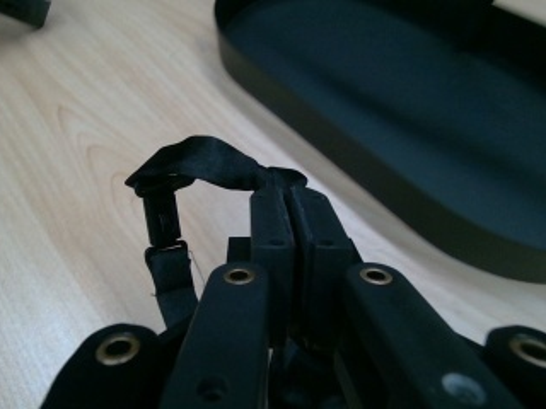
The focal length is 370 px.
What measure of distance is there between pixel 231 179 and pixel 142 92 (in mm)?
164

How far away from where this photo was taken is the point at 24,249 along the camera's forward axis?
0.181m

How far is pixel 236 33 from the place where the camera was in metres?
0.279

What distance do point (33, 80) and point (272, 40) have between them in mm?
174

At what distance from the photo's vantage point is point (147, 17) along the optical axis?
0.972 feet

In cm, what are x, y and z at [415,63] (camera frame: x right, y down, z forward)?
(9.7, -9.6, 25.7)

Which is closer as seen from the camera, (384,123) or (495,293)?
(495,293)

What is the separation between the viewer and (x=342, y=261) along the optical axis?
7.9cm

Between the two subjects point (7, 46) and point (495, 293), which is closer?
point (495, 293)

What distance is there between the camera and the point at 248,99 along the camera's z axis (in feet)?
0.789

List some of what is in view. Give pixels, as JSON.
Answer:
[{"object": "small buckle", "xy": [162, 218]}, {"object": "black strap", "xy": [202, 161]}]

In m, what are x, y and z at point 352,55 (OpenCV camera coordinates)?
(0.056, -0.105, 0.263)

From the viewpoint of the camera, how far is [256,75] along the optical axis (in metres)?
0.220

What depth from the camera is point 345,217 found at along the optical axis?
19.3 cm

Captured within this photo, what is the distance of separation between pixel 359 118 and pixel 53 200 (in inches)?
7.20

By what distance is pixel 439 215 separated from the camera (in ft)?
0.547

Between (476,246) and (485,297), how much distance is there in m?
0.025

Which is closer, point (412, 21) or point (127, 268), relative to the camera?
point (127, 268)
